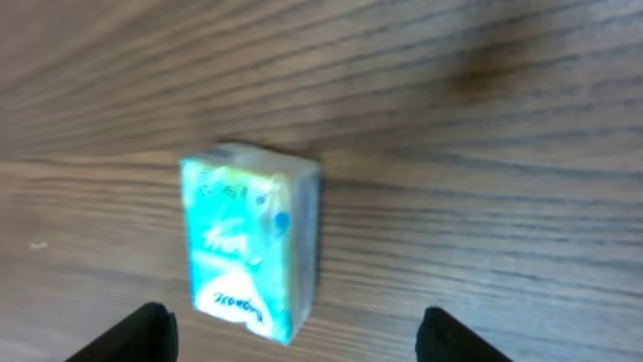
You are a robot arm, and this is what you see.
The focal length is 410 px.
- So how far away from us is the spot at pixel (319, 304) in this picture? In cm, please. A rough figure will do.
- Approximately 19cm.
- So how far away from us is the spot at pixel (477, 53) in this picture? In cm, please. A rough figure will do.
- Approximately 13cm.
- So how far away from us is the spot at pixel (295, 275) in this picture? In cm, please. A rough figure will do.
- Approximately 16cm.
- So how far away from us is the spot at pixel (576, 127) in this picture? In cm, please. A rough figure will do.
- Approximately 13cm.
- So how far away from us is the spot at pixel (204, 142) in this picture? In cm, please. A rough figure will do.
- Approximately 18cm.
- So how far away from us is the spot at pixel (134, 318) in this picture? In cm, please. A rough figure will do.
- Approximately 8cm.
